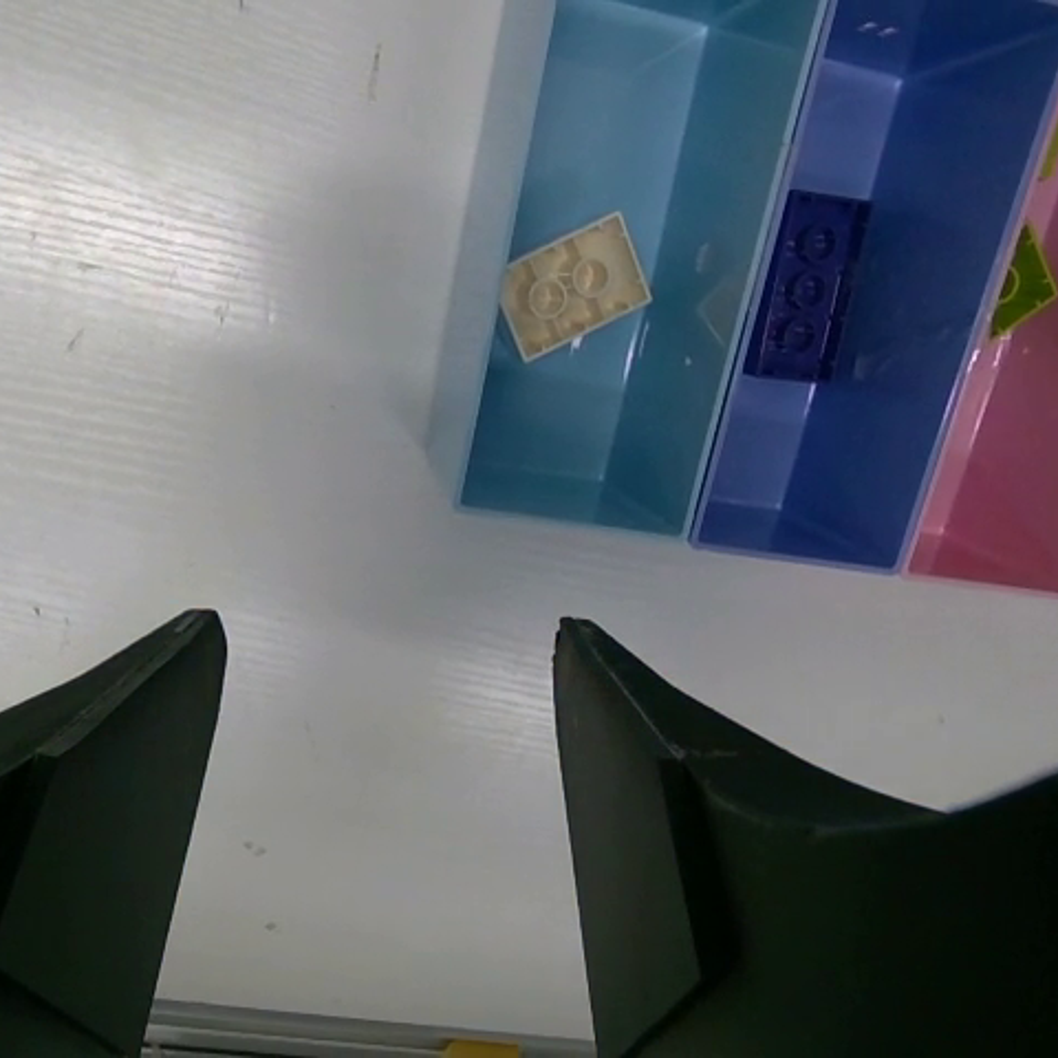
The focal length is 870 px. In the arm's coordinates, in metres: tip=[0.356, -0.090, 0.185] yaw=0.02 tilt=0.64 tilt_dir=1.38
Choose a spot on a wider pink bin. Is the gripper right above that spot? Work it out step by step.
Wider pink bin: at (1021, 505)
Going straight down, the gripper lands at: (324, 461)
Gap right in the image ≈ 0.254 m
Gap up in the image ≈ -0.014 m
Image right, in the arm's axes = (cos(yaw), sin(yaw)) = (cos(0.02), sin(0.02)) = (1.000, 0.020)
Image up, in the arm's axes = (-sin(yaw), cos(yaw)) = (-0.020, 1.000)
Move = gap right × image right + gap up × image up = 0.254 × (1.000, 0.020) + (-0.014) × (-0.020, 1.000) = (0.254, -0.009) m
Goal = tip + move = (0.356, -0.090) + (0.254, -0.009) = (0.610, -0.099) m
Distance to move = √(0.254² + (-0.009)²) = 0.254 m
Lined up (within 0.02 m)? 0.254 ≥ 0.02, so no
